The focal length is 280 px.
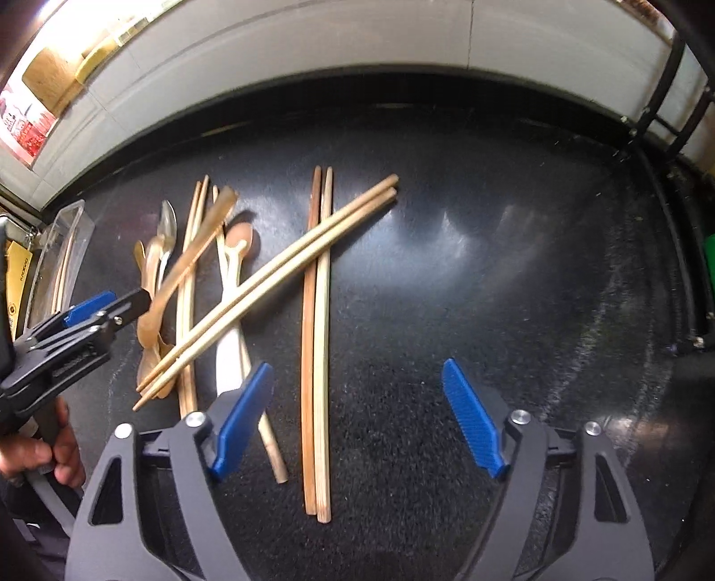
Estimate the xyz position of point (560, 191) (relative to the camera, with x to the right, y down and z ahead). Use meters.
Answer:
(0.158, -0.080, 0.162)

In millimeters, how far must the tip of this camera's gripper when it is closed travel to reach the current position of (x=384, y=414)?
34

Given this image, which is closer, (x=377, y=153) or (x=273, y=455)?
(x=273, y=455)

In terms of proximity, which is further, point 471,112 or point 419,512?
point 471,112

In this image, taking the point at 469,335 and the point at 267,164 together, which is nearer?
the point at 469,335

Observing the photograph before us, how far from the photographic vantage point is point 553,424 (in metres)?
0.120

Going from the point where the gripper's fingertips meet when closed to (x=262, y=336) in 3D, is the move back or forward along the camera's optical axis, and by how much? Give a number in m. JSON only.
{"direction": "forward", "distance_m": 0.034}

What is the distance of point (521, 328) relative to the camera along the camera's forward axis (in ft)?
0.462

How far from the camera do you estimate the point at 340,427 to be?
0.141 meters

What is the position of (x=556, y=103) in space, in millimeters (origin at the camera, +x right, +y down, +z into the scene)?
(184, -179, 159)

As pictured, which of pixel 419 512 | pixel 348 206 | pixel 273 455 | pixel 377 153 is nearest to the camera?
pixel 419 512

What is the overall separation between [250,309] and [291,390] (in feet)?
0.181

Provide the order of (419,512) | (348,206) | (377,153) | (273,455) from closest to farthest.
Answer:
(419,512), (273,455), (348,206), (377,153)

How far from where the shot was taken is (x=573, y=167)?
0.548 feet

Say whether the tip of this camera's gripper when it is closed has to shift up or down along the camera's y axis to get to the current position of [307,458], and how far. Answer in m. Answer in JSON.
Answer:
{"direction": "down", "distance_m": 0.058}

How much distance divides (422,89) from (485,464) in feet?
0.877

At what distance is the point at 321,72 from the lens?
19.2cm

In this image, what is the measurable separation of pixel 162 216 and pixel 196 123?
13.2cm

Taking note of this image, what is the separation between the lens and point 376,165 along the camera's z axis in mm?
191

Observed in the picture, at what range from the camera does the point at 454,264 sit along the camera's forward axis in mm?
159

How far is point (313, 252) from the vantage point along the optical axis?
164 millimetres

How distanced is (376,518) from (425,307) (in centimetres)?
13.0

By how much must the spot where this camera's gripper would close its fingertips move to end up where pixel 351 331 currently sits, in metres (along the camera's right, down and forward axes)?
(-0.005, -0.015, 0.027)

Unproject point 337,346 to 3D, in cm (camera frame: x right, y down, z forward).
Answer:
(-1.2, 3.0, 15.5)

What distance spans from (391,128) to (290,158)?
89mm

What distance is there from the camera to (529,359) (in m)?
0.135

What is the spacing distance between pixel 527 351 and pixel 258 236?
0.634 ft
